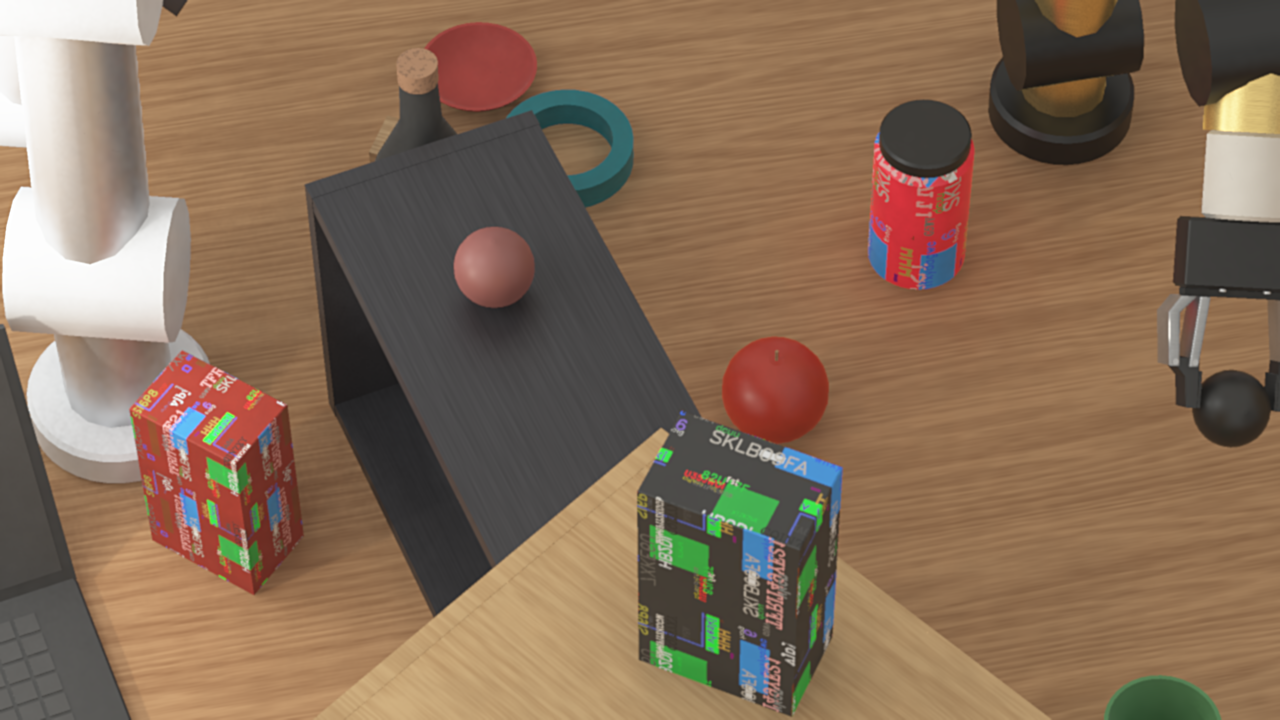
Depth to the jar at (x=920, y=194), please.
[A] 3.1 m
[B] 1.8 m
A
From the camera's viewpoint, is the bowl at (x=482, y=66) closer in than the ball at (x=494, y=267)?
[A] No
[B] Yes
A
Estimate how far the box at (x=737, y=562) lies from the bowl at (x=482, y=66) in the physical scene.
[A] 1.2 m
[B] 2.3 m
A
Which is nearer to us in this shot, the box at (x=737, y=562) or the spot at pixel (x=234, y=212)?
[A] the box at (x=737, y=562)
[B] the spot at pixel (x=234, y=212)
A
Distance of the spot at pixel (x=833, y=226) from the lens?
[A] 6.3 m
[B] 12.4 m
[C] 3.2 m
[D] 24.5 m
C
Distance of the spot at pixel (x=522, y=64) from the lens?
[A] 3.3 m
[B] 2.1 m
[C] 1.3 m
A
